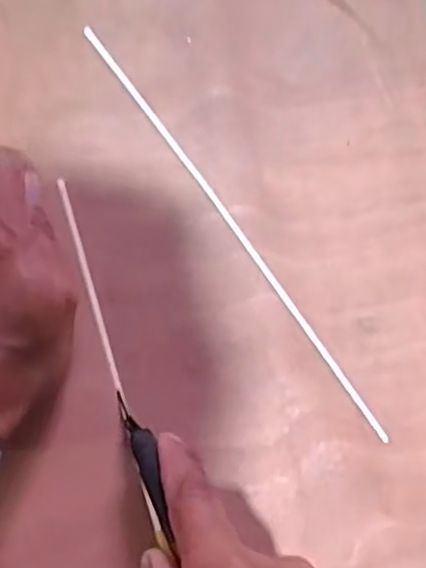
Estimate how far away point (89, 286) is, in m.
0.366
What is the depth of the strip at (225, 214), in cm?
38.3
